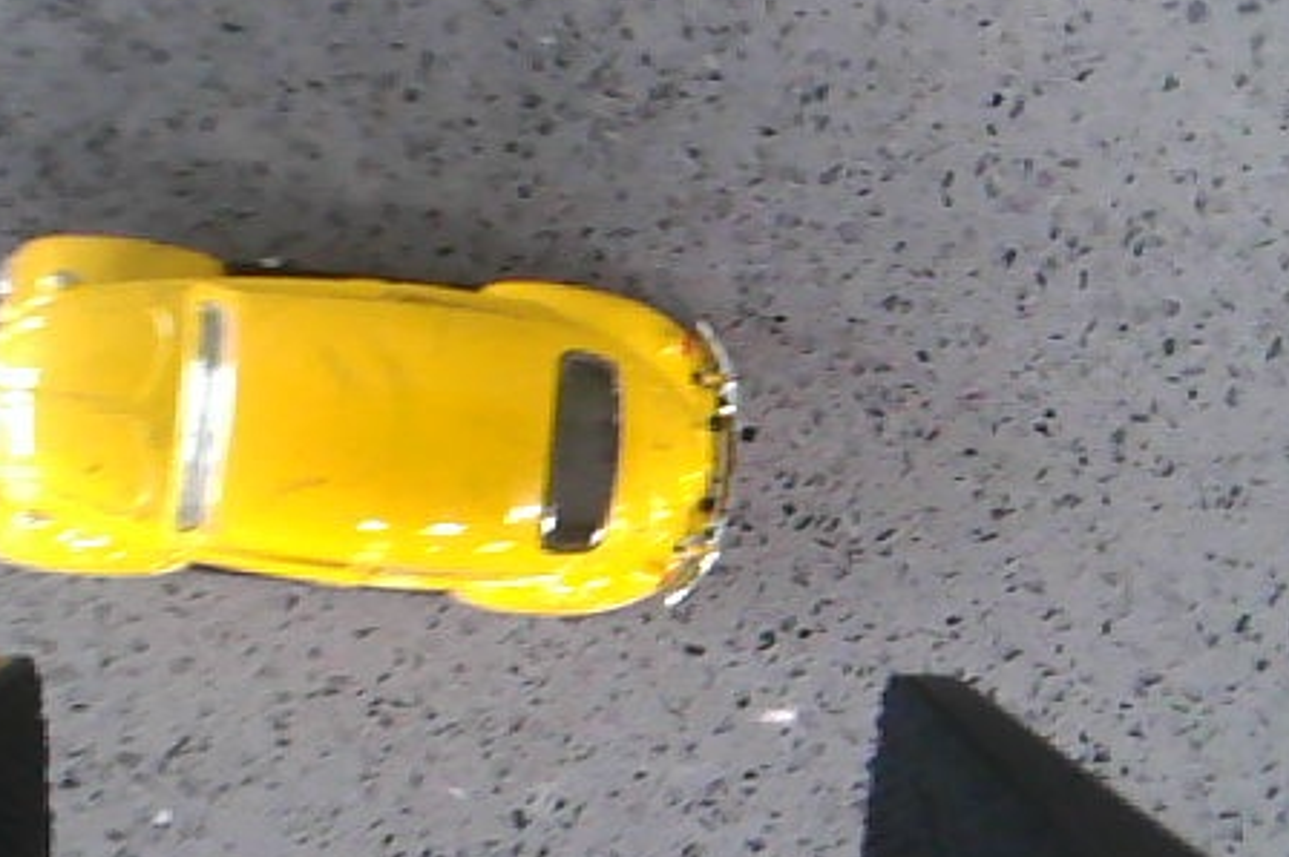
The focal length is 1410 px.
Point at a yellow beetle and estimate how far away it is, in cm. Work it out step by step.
Location: (513, 447)
Opposite edges: (325, 583), (352, 279)
Apparent size = √((352 − 325)² + (583 − 279)²) = 305 px
Physical size ≈ 4.0 cm
Distance = focal length × physical size ÷ apparent size = 1410 × 4.0 ÷ 305 = 18.5 cm
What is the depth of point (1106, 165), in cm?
21.5
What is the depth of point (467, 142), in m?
0.22
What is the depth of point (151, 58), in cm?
21.8
